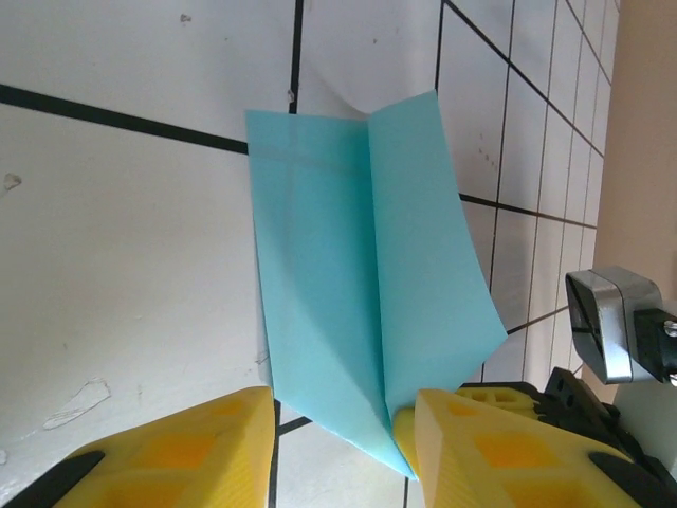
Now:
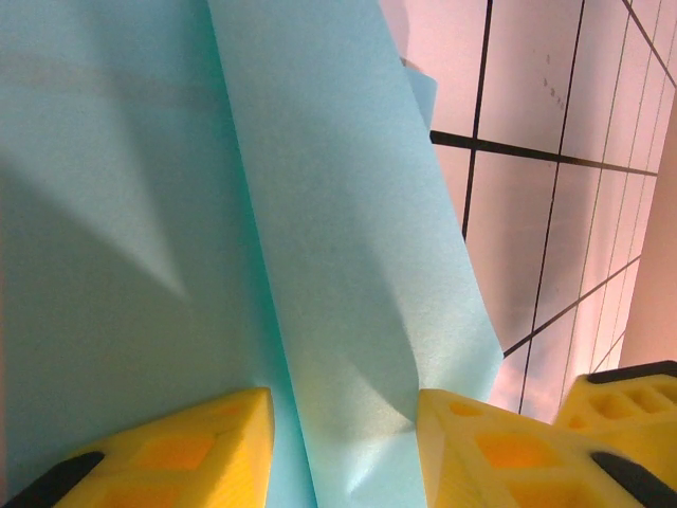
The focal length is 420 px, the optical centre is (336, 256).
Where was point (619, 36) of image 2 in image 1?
[540, 119]
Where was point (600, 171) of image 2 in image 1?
[536, 217]
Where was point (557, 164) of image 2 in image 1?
[496, 209]
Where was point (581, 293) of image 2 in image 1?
[530, 317]
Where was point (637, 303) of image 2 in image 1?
hidden
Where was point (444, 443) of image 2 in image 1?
on the gripper
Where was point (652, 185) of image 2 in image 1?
[592, 234]
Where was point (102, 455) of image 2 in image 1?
on the gripper
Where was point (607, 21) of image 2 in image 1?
[528, 109]
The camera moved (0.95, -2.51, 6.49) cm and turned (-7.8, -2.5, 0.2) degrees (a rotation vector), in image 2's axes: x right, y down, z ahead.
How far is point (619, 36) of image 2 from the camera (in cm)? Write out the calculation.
In image 1: (540, 119)
Lens distortion: small
With the camera's turn undone = (540, 119) rotated by (7.8, 2.5, -0.2) degrees = (575, 47)
Shift in x = 575 - 619 = -44 px
Pixels from centre = 575 - 336 = 239 px
Depth = (focal length * move right - pixels from centre * move ahead) / shift = (420 * 0.95 - 239 * 6.49) / (-44) = (399 - 1551.11) / (-44) = -1152.11 / (-44) = 26.2 cm
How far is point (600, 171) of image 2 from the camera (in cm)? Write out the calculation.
In image 1: (536, 217)
Lens distortion: small
With the camera's turn undone = (536, 217) rotated by (7.8, 2.5, -0.2) degrees = (564, 156)
Shift in x = 564 - 600 = -36 px
Pixels from centre = 564 - 336 = 228 px
Depth = (focal length * move right - pixels from centre * move ahead) / shift = (420 * 0.95 - 228 * 6.49) / (-36) = (399 - 1479.72) / (-36) = -1080.72 / (-36) = 30.0 cm
